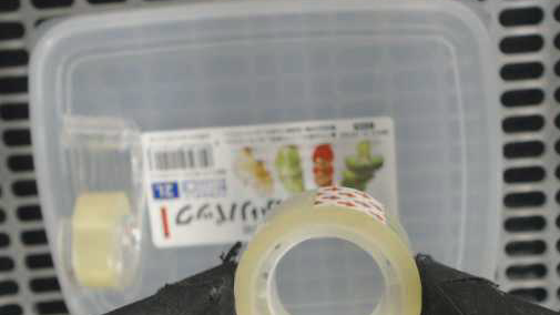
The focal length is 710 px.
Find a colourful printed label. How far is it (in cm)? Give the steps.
Location: (215, 181)
Edge pixels: (146, 190), (395, 173)
Span in the image = sqrt((395 - 146)**2 + (190 - 173)**2) = 250 px
True span ~ 11.4 cm
Depth = focal length * true span / span in the image = 710 * 11.4 / 250 = 32.4 cm
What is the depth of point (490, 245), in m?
0.331
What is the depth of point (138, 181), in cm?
31.1
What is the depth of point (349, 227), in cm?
15.5
